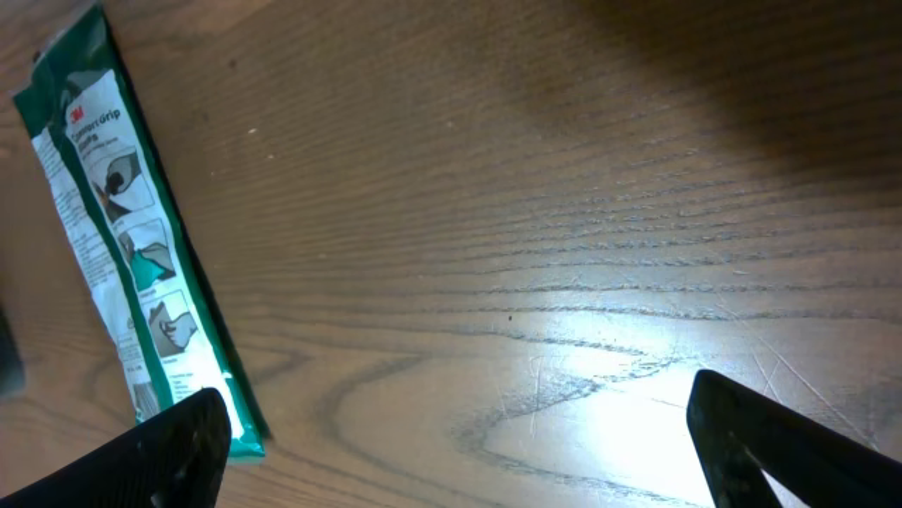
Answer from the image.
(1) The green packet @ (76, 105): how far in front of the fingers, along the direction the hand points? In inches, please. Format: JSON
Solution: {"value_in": 9}
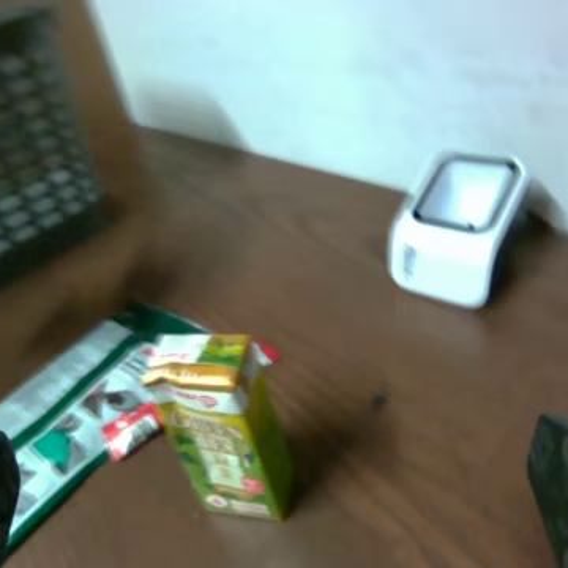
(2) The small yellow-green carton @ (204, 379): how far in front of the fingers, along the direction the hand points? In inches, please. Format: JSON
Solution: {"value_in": 6}
